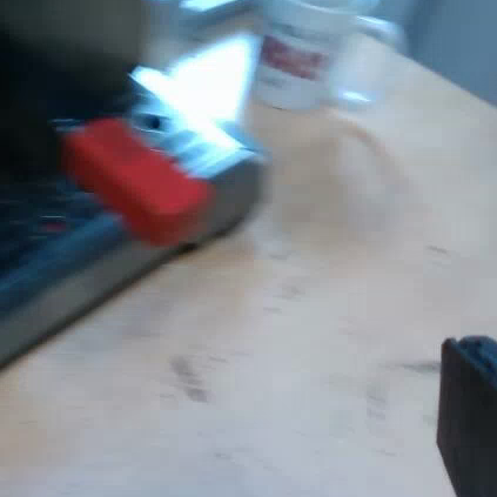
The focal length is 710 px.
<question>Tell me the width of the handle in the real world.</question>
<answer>0.025 m</answer>
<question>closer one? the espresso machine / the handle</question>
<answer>the handle</answer>
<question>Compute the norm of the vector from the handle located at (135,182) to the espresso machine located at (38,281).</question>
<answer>0.165 m</answer>
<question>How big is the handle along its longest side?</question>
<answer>0.052 m</answer>
